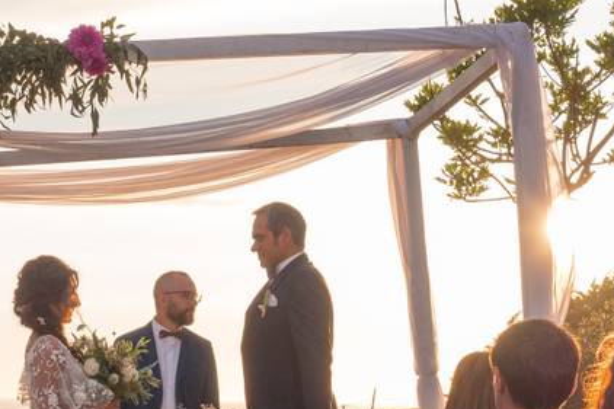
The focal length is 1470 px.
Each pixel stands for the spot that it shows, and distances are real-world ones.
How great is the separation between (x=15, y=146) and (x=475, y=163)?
9100 millimetres

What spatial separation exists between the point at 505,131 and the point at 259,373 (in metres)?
8.51

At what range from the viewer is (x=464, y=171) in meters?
16.2

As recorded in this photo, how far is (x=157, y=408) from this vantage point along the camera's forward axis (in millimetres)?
7957

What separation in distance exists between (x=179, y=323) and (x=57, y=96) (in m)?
1.88

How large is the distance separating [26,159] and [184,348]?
1355mm

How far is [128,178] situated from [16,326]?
59.1 inches

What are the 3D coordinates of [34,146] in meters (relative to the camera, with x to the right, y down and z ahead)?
(-1.40, -0.30, 7.50)

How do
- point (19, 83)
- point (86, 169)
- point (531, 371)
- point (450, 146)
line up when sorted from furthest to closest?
1. point (450, 146)
2. point (86, 169)
3. point (19, 83)
4. point (531, 371)

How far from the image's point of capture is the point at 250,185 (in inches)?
330

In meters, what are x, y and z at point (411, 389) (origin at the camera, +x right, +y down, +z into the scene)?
(0.61, 1.09, 8.72)

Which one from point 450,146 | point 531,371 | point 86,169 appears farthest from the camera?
point 450,146

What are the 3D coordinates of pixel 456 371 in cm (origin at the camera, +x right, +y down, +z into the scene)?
(46, 52, 459)

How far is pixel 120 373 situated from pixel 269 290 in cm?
97

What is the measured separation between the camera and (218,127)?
739cm

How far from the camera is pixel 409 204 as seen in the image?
8550mm

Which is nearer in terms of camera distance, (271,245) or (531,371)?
(531,371)

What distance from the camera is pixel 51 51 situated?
6.51 metres

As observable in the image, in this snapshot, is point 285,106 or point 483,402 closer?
point 483,402

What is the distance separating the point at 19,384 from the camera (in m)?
6.79

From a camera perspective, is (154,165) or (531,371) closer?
(531,371)

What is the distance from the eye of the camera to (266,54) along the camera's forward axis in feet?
21.8

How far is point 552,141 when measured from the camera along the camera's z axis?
672 centimetres
